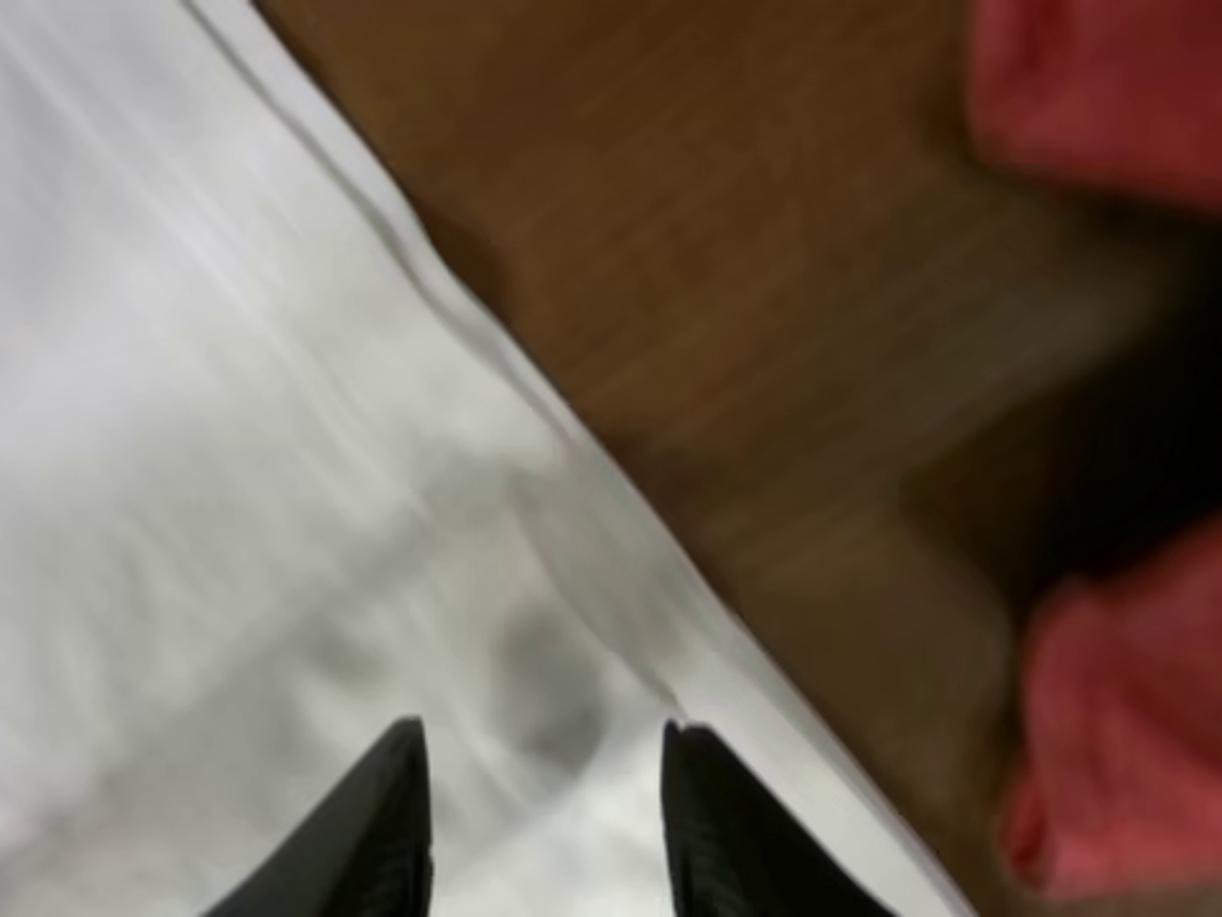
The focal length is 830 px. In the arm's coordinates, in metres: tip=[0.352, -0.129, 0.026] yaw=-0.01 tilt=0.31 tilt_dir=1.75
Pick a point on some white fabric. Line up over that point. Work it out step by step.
White fabric: pixel (197, 510)
Going straight down, the gripper lands at: (579, 645)
Error right in the image ≈ -0.062 m
Error up in the image ≈ 0.020 m
Image right, in the arm's axes = (cos(yaw), sin(yaw)) = (cos(-0.01), sin(-0.01)) = (1.000, -0.010)
Image up, in the arm's axes = (-sin(yaw), cos(yaw)) = (0.010, 1.000)
Move = error right × image right + error up × image up = -0.062 × (1.000, -0.010) + 0.020 × (0.010, 1.000) = (-0.062, 0.021) m
New position = tip + move = (0.352, -0.129) + (-0.062, 0.021) = (0.290, -0.108) m
Length of the move = √((-0.062)² + 0.021²) = 0.065 m
Lined up before the move (within 0.02 m)? 0.065 ≥ 0.02, so no
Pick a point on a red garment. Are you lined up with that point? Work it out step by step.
Red garment: pixel (1202, 773)
Going straight down, the gripper lands at: (579, 645)
Error right in the image ≈ 0.091 m
Error up in the image ≈ -0.014 m
Image right, in the arm's axes = (cos(yaw), sin(yaw)) = (cos(-0.01), sin(-0.01)) = (1.000, -0.010)
Image up, in the arm's axes = (-sin(yaw), cos(yaw)) = (0.010, 1.000)
Move = error right × image right + error up × image up = 0.091 × (1.000, -0.010) + (-0.014) × (0.010, 1.000) = (0.091, -0.015) m
New position = tip + move = (0.352, -0.129) + (0.091, -0.015) = (0.443, -0.144) m
Length of the move = √(0.091² + (-0.015)²) = 0.092 m
Lined up (within 0.02 m)? 0.092 ≥ 0.02, so no
